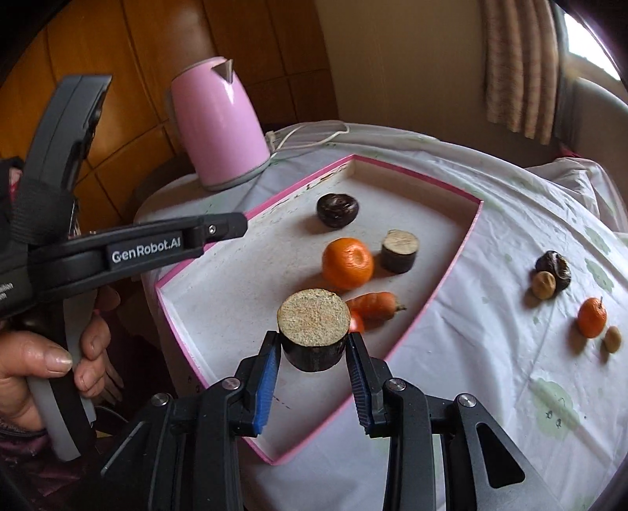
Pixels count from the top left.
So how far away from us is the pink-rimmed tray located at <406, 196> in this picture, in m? It's 0.267 metres away.
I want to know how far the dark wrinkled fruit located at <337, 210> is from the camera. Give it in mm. The dark wrinkled fruit located at <337, 210> sits about 232 millimetres away.
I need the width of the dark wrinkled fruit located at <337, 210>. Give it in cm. roughly 4.2 centimetres
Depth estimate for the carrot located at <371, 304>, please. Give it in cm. Looks like 16.2 centimetres.
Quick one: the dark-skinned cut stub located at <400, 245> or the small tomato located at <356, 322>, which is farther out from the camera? It's the dark-skinned cut stub.
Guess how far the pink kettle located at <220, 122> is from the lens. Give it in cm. The depth is 31.1 centimetres.
